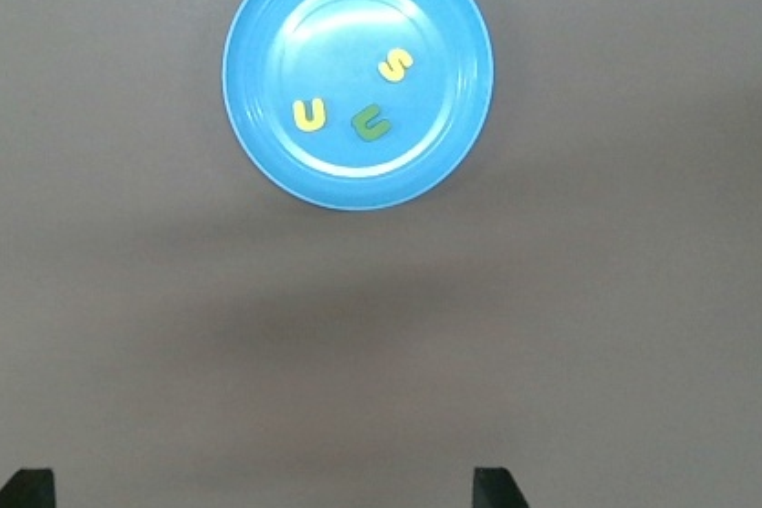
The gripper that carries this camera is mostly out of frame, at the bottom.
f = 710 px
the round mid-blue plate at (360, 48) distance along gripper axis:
38 cm
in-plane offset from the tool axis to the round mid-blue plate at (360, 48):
5 cm right; 15 cm up
